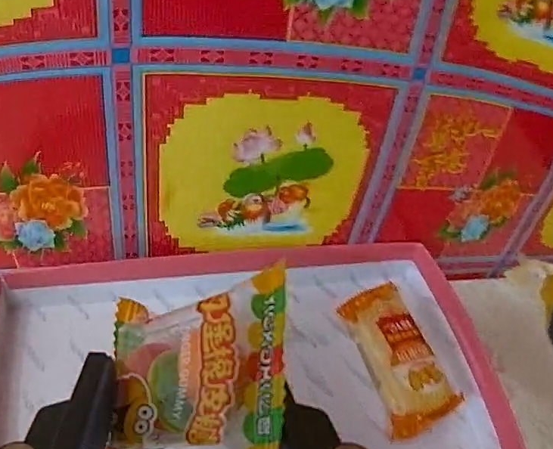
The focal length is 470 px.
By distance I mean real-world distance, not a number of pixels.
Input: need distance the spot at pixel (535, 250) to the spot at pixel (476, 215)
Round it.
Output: It comes to 10 centimetres.
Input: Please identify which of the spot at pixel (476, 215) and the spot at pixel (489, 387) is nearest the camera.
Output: The spot at pixel (489, 387) is closest.
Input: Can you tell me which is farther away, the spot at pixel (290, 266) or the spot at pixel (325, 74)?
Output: I'd go with the spot at pixel (290, 266).
